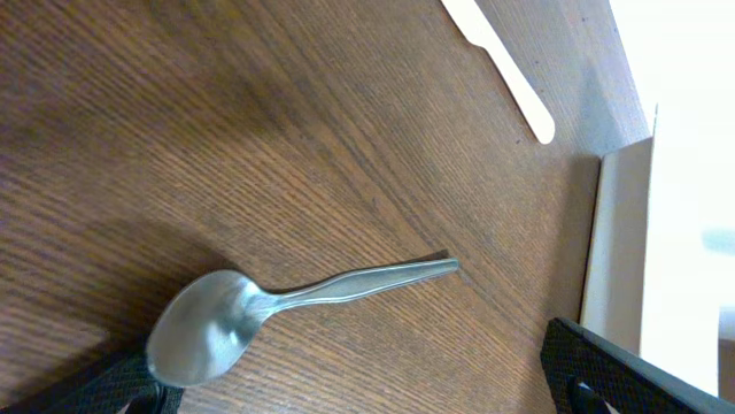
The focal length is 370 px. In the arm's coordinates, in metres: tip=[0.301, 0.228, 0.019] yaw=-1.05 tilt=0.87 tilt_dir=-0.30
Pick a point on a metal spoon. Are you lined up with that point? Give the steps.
Metal spoon: pixel (213, 317)
Spot straight below the gripper: (291, 317)
Offset right in the picture ≈ -0.029 m
Offset up in the picture ≈ 0.004 m
Picture right, in the arm's axes = (cos(yaw), sin(yaw)) = (cos(-1.05), sin(-1.05)) = (0.498, -0.867)
Picture up, in the arm's axes = (-sin(yaw), cos(yaw)) = (0.867, 0.498)
Move = offset right * picture right + offset up * picture up = -0.029 * (0.498, -0.867) + 0.004 * (0.867, 0.498) = (-0.011, 0.027) m
Goal = tip + move = (0.301, 0.228) + (-0.011, 0.027) = (0.290, 0.255) m
Length of the move = sqrt((-0.011)^2 + 0.027^2) = 0.029 m
Lined up (within 0.02 m)? 0.029 >= 0.02, so no
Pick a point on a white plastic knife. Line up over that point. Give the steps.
White plastic knife: pixel (473, 27)
Spot straight below the gripper: (291, 317)
Offset right in the picture ≈ 0.109 m
Offset up in the picture ≈ 0.144 m
Picture right, in the arm's axes = (cos(yaw), sin(yaw)) = (cos(-1.05), sin(-1.05)) = (0.498, -0.867)
Picture up, in the arm's axes = (-sin(yaw), cos(yaw)) = (0.867, 0.498)
Move = offset right * picture right + offset up * picture up = 0.109 * (0.498, -0.867) + 0.144 * (0.867, 0.498) = (0.179, -0.023) m
Goal = tip + move = (0.301, 0.228) + (0.179, -0.023) = (0.480, 0.205) m
Length of the move = sqrt(0.179^2 + (-0.023)^2) = 0.180 m
Lined up before the move (within 0.02 m)? 0.180 >= 0.02, so no
